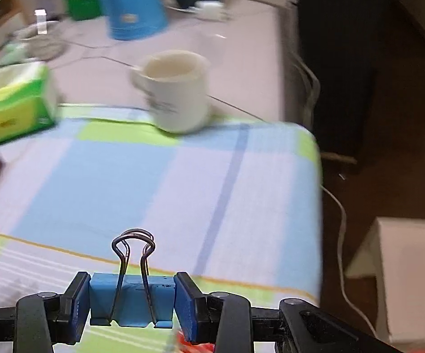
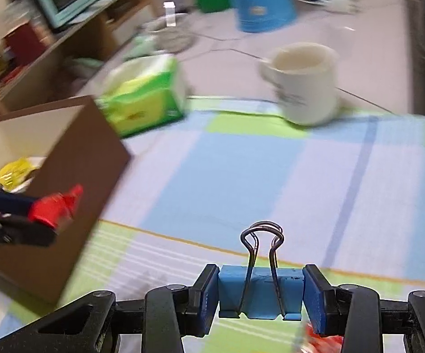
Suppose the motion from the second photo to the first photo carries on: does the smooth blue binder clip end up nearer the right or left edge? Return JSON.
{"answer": "left"}
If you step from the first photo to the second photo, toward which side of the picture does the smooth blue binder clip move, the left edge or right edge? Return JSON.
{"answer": "right edge"}
